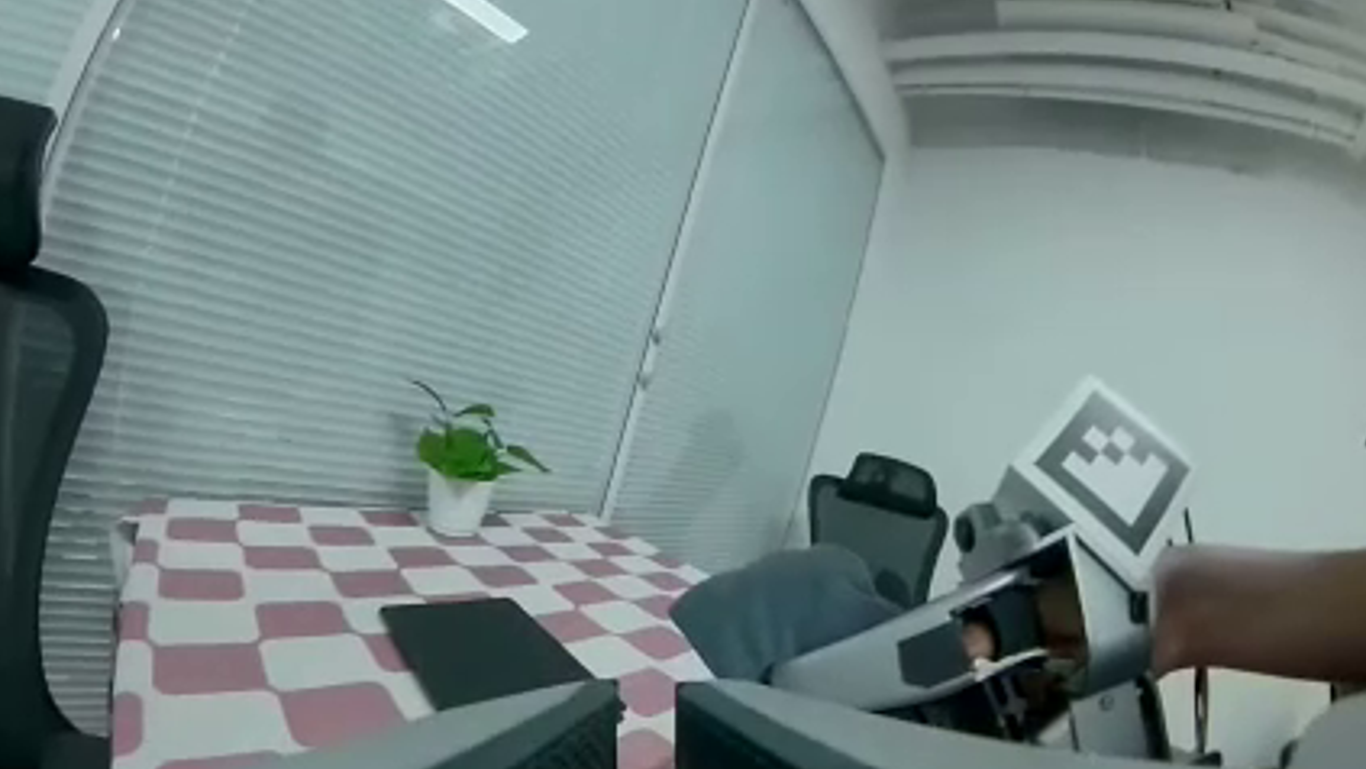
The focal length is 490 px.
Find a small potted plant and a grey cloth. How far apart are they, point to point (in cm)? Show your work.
Small potted plant: pixel (463, 447), depth ≈ 70.9 cm
Grey cloth: pixel (799, 602), depth ≈ 20.2 cm
Offset across the image ≈ 36.0 cm
Depth offset = 70.9 - 20.2 = 50.7 cm
Distance = √(offset across the image² + depth offset²) = √(36.0² + 50.7²) = 62.2 cm
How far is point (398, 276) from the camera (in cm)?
68.6
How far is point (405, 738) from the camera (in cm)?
7.6
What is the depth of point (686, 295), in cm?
116.6
